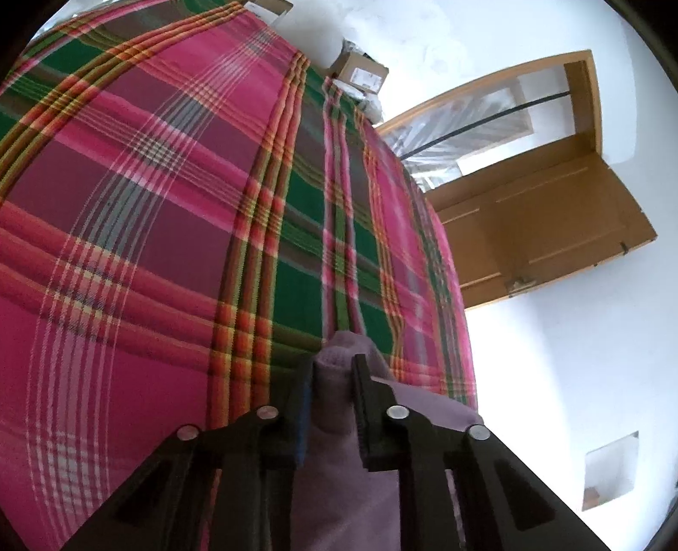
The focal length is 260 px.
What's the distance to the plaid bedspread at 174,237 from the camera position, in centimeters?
9.8

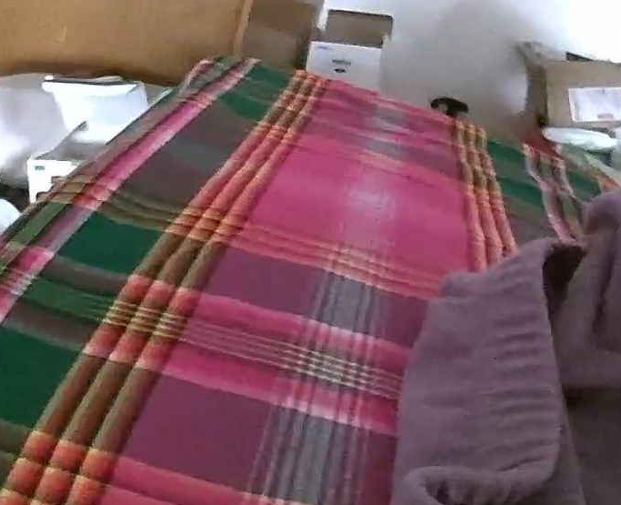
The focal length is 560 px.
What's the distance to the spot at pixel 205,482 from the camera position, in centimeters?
14.9

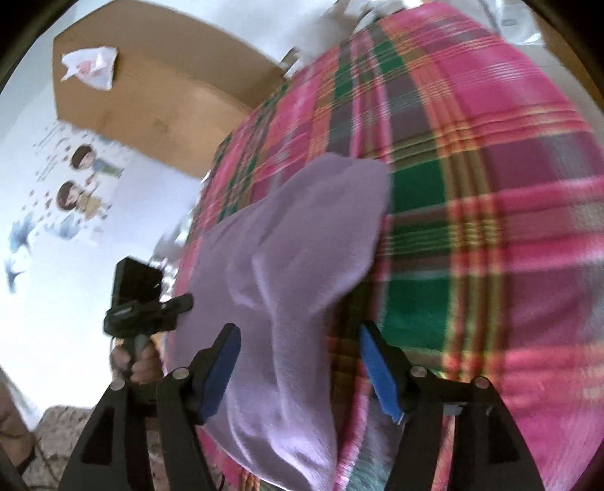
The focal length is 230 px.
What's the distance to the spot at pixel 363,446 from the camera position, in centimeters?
9.3

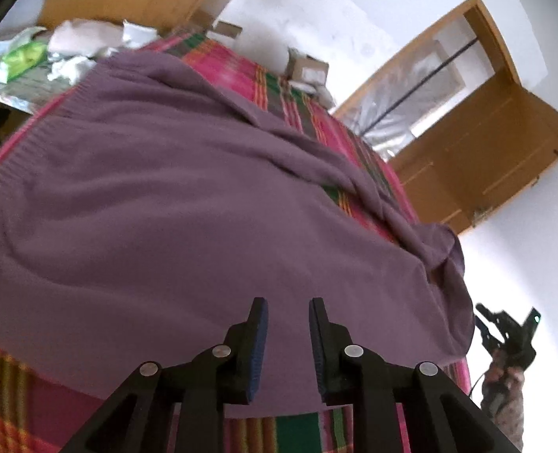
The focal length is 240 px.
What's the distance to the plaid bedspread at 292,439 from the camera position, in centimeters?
11.1

